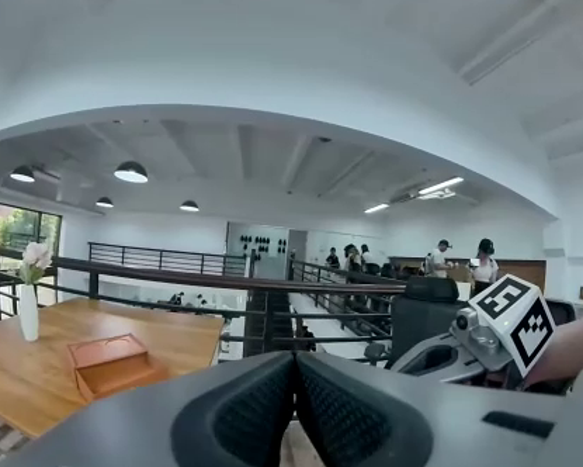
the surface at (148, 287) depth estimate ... 17.0 ft
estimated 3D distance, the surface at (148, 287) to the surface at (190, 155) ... 12.5 ft
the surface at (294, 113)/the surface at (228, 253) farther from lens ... The surface at (228, 253)
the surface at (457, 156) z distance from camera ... 5.7 ft
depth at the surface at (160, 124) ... 12.1 ft
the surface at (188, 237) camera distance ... 20.5 ft
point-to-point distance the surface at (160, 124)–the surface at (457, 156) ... 16.1 ft
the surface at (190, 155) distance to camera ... 17.0 ft
